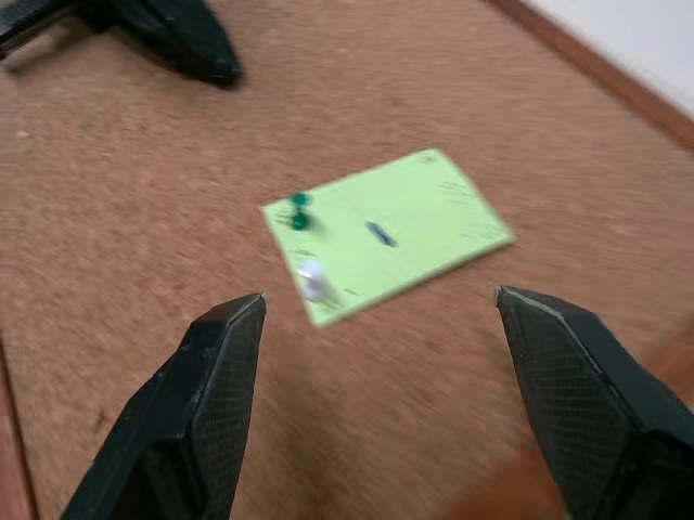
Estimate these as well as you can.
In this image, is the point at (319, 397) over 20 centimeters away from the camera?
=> no
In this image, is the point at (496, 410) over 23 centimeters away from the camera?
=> no
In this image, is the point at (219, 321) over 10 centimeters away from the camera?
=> no
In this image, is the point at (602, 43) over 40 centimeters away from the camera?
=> no
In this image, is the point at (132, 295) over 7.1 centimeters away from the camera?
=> yes
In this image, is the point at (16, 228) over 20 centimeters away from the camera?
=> no
